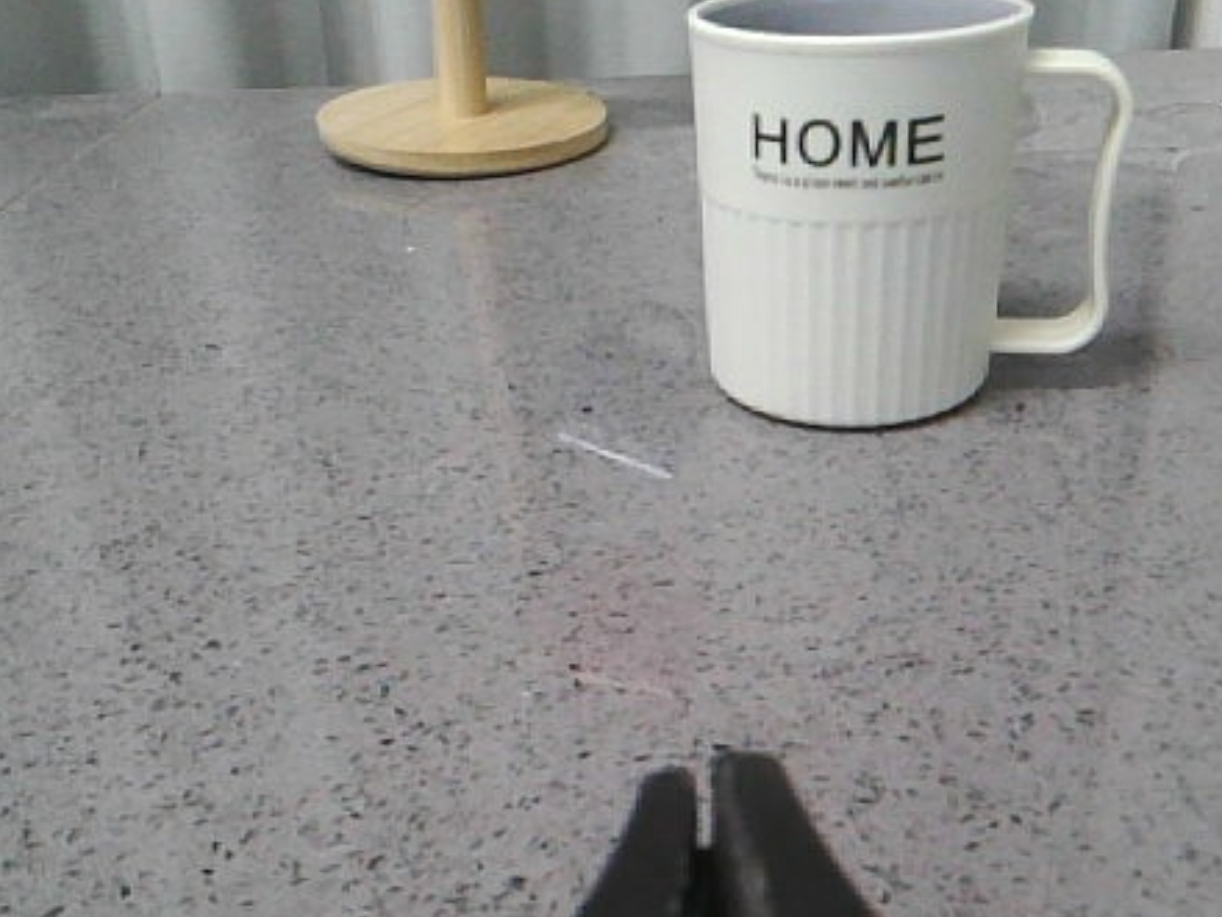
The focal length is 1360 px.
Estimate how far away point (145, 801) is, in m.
0.231
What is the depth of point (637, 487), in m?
0.323
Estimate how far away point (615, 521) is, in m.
0.310
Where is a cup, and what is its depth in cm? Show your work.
Pixel: (879, 201)
Edges: (701, 204), (1112, 204)
Size in pixels = 1112 - 701 = 411 px
Physical size ~ 10.2 cm
Distance = focal length * physical size / size in pixels = 1360 * 10.2 / 411 = 33.8 cm
